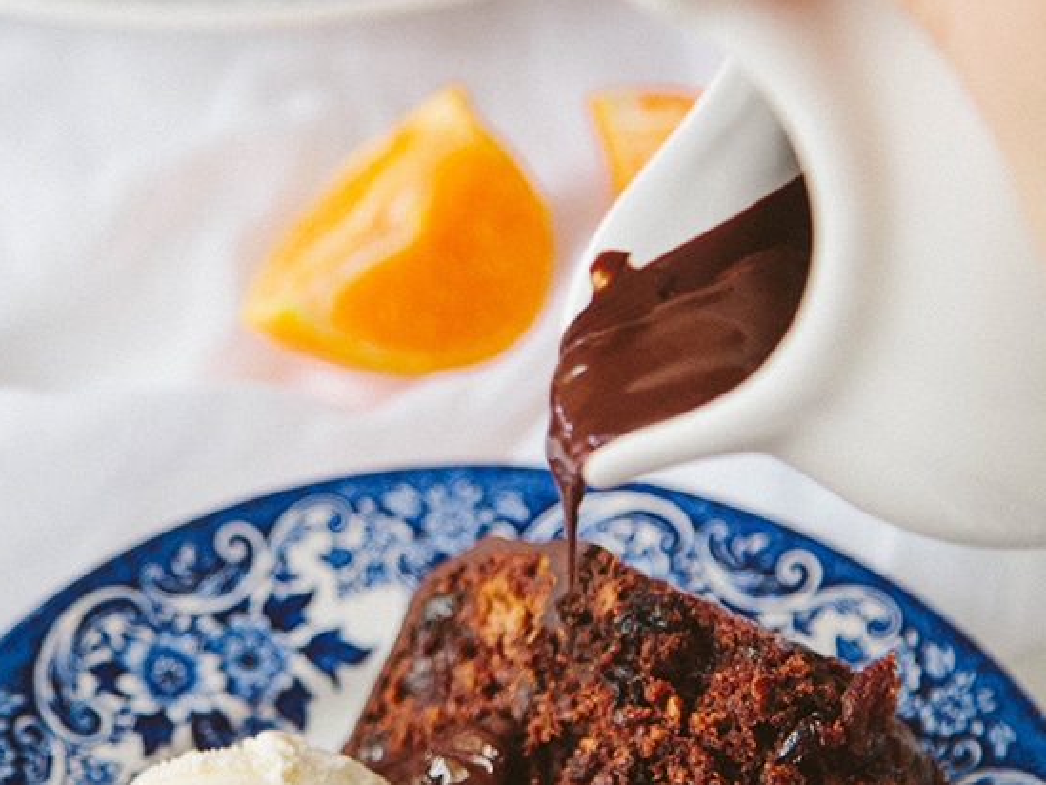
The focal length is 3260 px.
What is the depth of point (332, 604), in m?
0.499
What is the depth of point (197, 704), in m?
0.489
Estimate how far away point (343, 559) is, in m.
0.502
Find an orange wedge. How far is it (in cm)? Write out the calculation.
Pixel: (412, 252)
Opposite edges: (273, 338), (528, 176)
Size in the image = √((528 - 273)² + (338 - 176)²) = 302 px
True size ≈ 5.2 cm
Distance = focal length · true size / size in the image = 3260 · 5.2 / 302 = 56.1 cm
